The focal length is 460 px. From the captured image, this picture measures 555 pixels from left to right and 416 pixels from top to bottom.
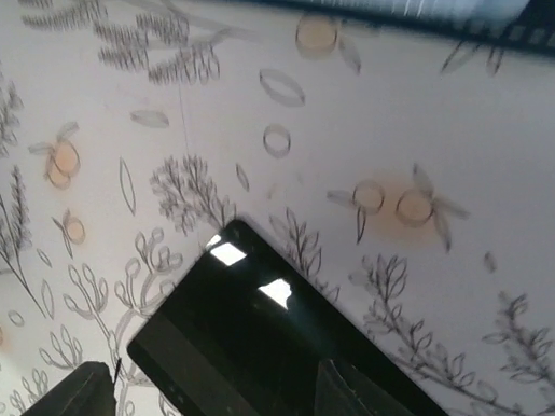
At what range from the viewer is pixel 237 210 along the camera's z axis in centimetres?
10.8

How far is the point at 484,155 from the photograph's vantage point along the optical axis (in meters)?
0.09

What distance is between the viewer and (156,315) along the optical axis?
0.12 metres

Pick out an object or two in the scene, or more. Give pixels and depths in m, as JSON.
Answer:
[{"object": "black card", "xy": [290, 373], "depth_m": 0.109}, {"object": "floral cloth", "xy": [507, 207], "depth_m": 0.092}]

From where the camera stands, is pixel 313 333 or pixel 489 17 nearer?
pixel 489 17

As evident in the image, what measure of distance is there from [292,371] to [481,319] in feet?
0.14

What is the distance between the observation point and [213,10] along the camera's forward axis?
0.10m

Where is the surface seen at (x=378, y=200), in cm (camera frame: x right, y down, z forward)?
(2.0, -0.1, 9.8)

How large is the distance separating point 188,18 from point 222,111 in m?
0.02

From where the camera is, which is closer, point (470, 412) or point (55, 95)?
point (470, 412)

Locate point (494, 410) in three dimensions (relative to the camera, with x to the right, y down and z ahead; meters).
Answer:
(0.043, 0.041, 0.098)

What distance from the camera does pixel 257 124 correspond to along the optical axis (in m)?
0.10

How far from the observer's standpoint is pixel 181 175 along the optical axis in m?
0.11

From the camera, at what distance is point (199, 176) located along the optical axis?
0.11 m

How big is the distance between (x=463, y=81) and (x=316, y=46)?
2.9 cm

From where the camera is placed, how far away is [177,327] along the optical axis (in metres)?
0.12

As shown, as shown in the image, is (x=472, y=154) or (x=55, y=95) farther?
(x=55, y=95)
